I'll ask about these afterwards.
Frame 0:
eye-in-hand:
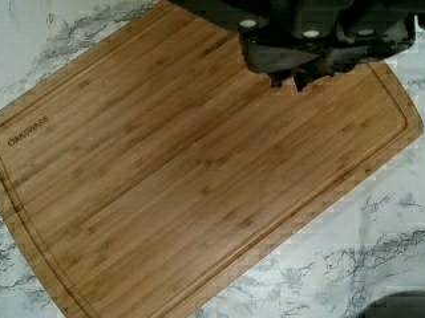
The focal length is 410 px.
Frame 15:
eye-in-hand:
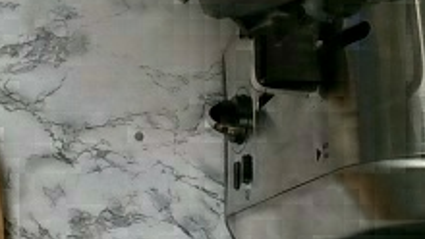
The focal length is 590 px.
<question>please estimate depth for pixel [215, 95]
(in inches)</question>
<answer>15.8in</answer>
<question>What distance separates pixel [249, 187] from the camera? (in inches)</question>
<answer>12.6in</answer>
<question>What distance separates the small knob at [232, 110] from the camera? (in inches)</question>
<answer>13.0in</answer>
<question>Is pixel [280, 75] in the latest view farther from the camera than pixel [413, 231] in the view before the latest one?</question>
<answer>no</answer>
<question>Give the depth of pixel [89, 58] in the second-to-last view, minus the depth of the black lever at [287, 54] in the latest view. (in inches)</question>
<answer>8.4in</answer>
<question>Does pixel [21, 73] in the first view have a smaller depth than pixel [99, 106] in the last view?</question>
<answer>no</answer>
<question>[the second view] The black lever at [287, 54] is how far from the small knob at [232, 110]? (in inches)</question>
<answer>3.6in</answer>
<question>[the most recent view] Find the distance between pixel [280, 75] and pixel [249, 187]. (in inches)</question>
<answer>3.8in</answer>
